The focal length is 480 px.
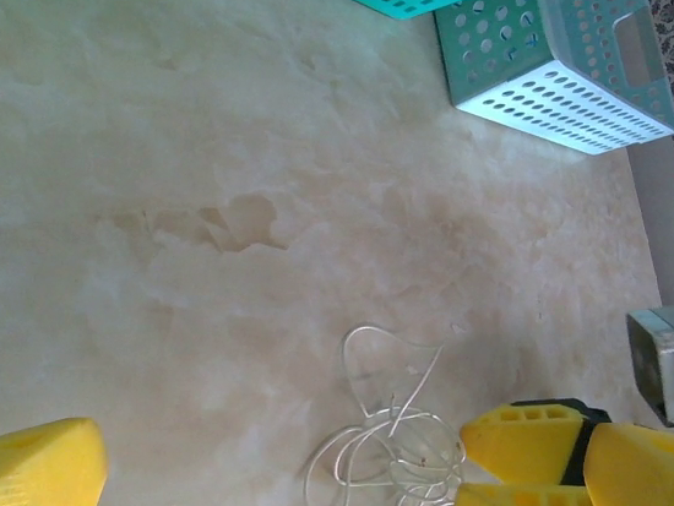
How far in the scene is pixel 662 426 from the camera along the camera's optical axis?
0.50 meters

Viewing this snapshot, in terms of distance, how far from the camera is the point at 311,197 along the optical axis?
25.3 centimetres

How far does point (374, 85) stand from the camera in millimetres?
309

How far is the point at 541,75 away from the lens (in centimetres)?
31.7

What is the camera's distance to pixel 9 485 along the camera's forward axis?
0.225ft

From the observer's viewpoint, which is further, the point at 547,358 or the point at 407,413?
the point at 547,358

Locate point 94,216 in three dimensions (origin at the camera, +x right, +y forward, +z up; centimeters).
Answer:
(-9.1, 18.1, 1.4)

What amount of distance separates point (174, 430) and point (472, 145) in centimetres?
29.4

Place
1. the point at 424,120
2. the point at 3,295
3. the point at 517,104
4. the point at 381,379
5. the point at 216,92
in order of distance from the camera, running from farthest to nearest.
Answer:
the point at 517,104 > the point at 424,120 > the point at 381,379 > the point at 216,92 > the point at 3,295

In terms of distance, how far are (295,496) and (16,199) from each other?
16.1 cm

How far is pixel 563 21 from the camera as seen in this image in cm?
55.7

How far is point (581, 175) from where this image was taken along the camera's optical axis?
19.93 inches

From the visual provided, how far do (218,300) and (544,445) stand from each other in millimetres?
180

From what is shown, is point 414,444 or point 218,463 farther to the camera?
point 414,444

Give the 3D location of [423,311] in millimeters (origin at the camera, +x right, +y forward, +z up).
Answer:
(52, 291, -36)

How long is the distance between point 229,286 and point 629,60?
1.694ft

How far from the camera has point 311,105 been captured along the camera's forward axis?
0.879ft

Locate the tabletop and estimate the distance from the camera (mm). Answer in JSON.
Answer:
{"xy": [288, 376], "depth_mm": 220}
